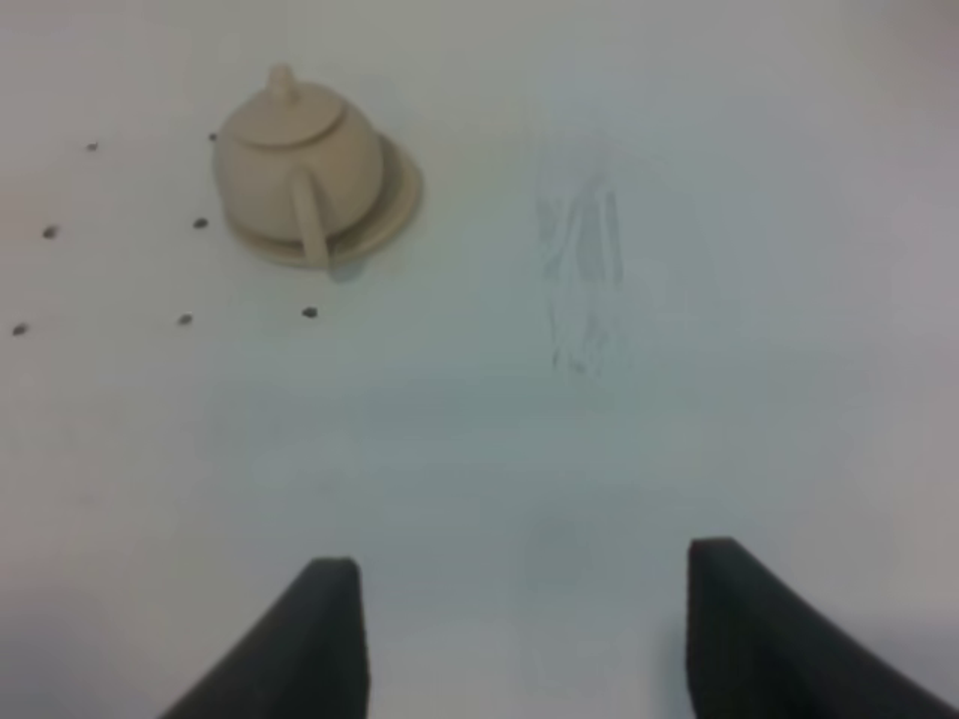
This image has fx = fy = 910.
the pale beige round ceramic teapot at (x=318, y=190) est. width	97 mm
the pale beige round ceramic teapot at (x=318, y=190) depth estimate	455 mm
